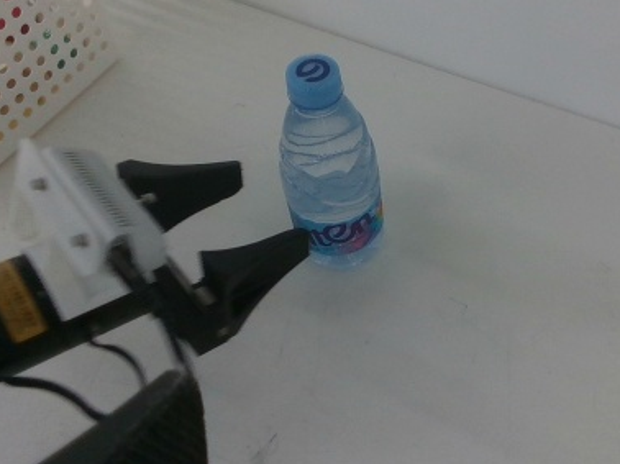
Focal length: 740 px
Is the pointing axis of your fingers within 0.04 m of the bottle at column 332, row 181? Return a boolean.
False
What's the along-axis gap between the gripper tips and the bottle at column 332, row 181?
Something like 0.351 m.
